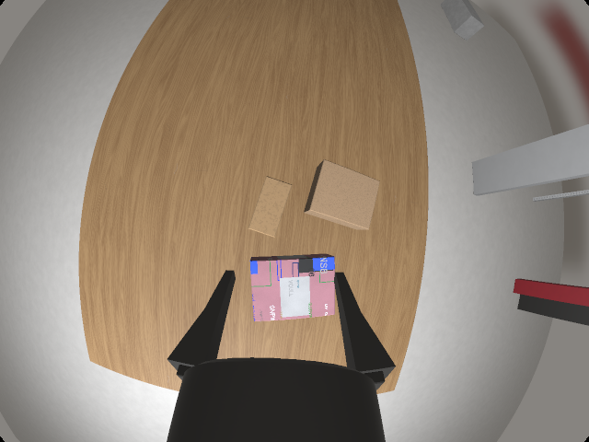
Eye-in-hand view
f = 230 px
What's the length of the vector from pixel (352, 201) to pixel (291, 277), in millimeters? roughly 116mm
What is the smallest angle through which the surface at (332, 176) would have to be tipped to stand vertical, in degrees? roughly 90 deg
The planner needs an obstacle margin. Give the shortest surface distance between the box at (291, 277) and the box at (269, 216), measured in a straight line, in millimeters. roughly 26mm
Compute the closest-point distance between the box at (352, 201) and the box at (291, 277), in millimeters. roughly 43mm
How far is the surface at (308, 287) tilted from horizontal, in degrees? roughly 0 deg
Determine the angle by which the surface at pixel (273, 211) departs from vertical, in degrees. roughly 90 deg
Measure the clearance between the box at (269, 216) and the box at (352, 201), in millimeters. roughly 31mm
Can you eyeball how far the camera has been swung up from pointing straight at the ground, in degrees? roughly 9 deg
